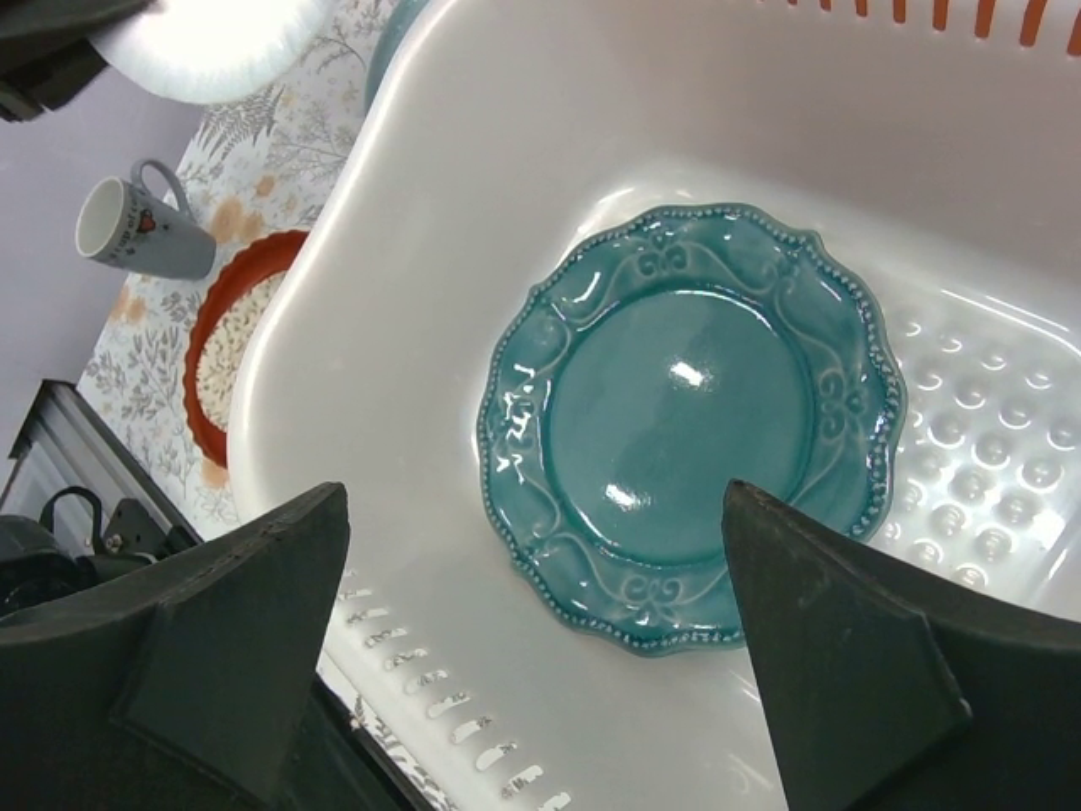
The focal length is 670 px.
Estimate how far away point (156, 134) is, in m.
0.655
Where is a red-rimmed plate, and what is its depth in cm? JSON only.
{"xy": [228, 348], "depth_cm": 48.5}
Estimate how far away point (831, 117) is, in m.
0.262
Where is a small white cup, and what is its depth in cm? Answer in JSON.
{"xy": [146, 230], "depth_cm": 52.2}
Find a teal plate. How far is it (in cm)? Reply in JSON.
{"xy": [693, 423], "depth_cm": 30.6}
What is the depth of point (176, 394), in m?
0.580
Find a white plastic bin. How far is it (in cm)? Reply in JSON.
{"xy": [391, 252], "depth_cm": 32.2}
